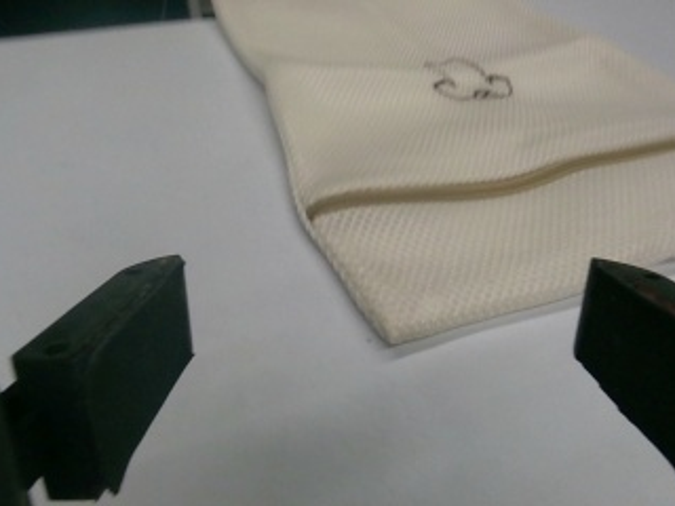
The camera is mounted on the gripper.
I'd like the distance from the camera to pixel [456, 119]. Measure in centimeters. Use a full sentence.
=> Pixel [456, 119] appears at a camera distance of 29.1 centimeters.
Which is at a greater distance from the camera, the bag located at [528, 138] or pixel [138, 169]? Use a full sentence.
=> Between pixel [138, 169] and the bag located at [528, 138], the one that lies farther from the camera is the bag located at [528, 138].
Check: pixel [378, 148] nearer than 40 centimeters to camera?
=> Yes
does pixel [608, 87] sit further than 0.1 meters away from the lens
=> Yes
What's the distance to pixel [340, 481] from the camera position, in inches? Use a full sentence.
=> In camera coordinates, pixel [340, 481] has a depth of 5.5 inches.
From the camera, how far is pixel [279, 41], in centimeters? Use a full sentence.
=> Relative to the camera, pixel [279, 41] sits at a depth of 35.8 centimeters.
